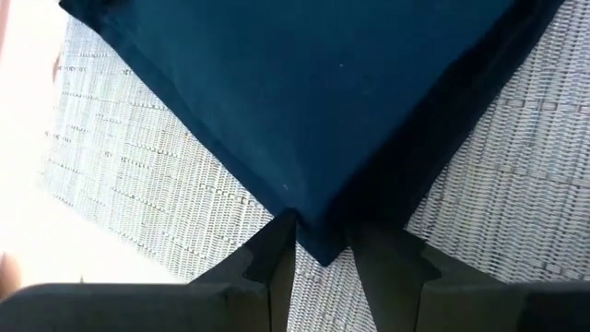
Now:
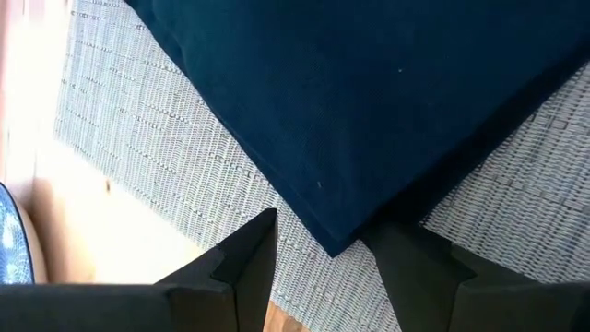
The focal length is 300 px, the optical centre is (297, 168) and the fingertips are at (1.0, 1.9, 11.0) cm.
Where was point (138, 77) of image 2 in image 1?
[125, 119]
